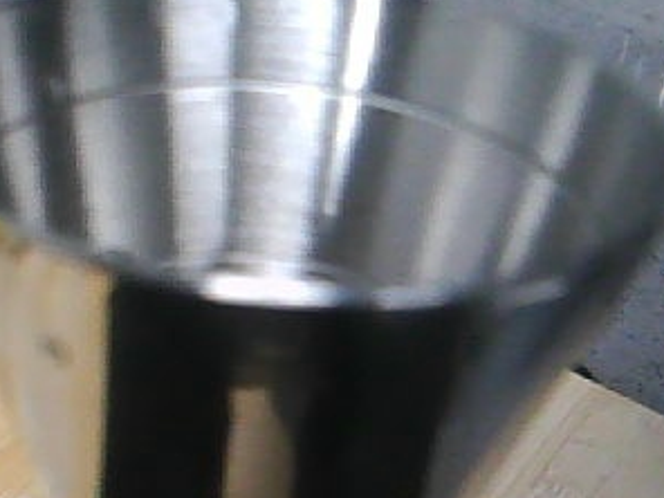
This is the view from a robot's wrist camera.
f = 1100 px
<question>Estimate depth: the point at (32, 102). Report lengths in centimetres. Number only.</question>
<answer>8.7</answer>
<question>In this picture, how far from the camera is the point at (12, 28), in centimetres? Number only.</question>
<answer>8.4</answer>
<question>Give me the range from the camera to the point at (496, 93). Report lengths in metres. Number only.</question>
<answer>0.094</answer>
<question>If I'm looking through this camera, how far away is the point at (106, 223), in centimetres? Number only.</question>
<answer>9.6</answer>
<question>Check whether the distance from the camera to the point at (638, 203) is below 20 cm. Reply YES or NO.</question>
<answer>YES</answer>
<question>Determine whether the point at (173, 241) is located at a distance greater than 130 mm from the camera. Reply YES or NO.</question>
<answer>NO</answer>
